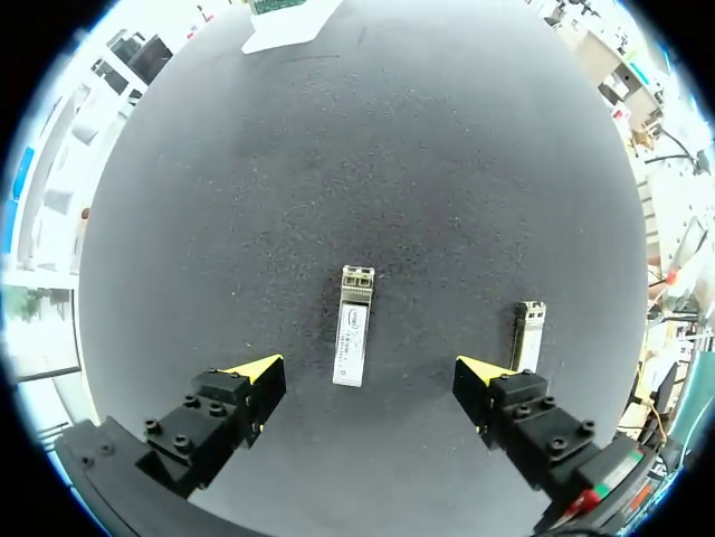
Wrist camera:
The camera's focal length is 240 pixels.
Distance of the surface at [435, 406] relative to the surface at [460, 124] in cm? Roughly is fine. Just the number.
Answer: 17
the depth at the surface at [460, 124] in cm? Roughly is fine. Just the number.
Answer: 12
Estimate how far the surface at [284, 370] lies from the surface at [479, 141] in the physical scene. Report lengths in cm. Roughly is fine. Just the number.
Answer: 17
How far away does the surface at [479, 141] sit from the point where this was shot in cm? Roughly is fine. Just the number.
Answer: 12
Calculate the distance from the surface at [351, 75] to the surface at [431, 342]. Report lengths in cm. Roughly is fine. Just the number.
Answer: 18
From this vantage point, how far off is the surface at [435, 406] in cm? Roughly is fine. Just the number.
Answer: 11
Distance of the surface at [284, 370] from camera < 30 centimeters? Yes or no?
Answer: Yes
